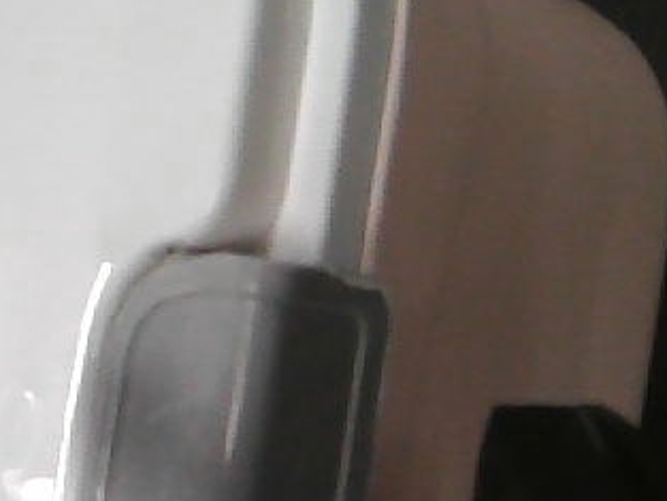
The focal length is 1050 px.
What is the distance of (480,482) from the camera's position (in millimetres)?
113

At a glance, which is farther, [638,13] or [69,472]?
[638,13]

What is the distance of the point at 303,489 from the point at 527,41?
0.303 feet

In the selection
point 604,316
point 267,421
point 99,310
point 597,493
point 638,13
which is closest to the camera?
point 597,493

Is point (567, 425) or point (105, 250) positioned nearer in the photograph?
point (567, 425)

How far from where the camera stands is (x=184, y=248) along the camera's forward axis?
13.0 cm

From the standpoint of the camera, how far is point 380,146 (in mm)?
124

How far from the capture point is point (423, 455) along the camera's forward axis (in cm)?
16.2

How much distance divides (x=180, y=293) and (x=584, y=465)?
52 millimetres

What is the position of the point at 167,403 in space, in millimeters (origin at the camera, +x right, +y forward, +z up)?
(-20, 127, -19)

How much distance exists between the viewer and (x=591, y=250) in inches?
7.93

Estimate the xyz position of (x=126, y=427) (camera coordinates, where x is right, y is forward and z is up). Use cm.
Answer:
(-2.6, 13.2, -2.2)

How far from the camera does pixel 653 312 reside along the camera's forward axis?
0.225 metres

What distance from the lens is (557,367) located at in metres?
0.196

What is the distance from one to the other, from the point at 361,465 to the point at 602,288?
0.311 feet

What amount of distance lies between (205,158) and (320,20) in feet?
0.071

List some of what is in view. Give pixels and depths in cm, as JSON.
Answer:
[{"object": "grey latch", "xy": [231, 489], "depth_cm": 11.8}]

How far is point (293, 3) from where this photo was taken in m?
0.124
